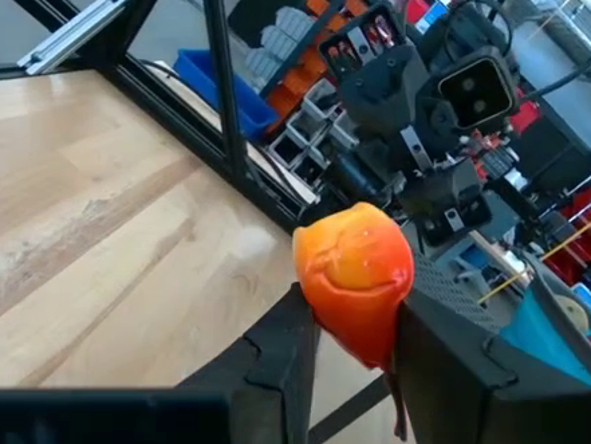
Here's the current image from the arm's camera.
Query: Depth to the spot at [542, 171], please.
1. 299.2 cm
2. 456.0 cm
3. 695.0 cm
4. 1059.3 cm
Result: 2
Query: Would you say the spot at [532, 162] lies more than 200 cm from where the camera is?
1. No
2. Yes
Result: 2
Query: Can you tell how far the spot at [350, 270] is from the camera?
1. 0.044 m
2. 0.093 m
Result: 2
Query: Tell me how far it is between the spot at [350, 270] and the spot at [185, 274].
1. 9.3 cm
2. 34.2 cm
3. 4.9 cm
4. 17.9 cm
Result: 2
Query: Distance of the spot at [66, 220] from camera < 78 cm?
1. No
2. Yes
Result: 2
